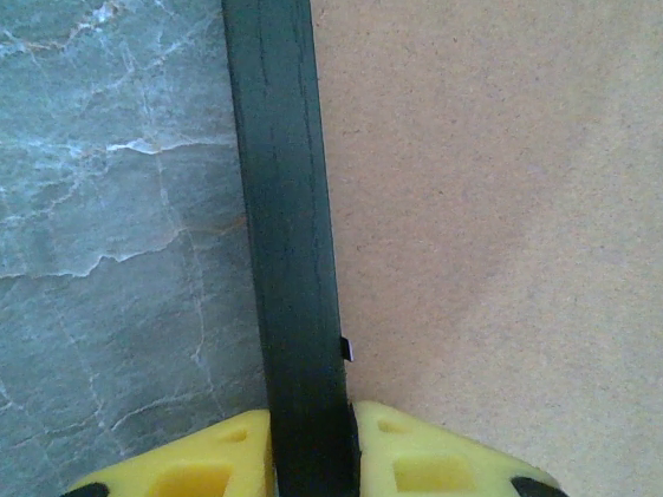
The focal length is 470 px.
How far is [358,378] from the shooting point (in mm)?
101

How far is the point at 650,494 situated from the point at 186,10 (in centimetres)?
15.7

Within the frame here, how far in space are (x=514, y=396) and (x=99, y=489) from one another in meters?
0.089

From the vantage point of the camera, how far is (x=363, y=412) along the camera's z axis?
0.084 meters

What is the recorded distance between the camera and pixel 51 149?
3.44 inches

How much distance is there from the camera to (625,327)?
4.45 inches

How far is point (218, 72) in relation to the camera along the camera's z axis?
0.302 ft

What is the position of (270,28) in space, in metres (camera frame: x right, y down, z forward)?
(-0.010, -0.037, 0.078)

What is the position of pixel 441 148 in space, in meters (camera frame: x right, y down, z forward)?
(0.023, -0.021, 0.099)

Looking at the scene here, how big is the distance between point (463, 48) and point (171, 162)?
65mm

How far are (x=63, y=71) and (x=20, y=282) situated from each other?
0.042 meters

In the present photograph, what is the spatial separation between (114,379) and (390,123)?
7.8cm

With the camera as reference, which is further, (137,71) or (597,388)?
(597,388)

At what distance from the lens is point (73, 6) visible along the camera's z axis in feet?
0.282

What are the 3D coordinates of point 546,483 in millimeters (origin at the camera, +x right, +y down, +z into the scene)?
(28, 31, 62)

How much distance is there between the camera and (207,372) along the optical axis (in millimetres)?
97

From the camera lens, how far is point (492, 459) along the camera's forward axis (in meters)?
0.067

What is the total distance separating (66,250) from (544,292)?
0.338ft

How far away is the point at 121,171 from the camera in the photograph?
0.090 metres

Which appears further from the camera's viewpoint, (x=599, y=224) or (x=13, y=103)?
(x=599, y=224)
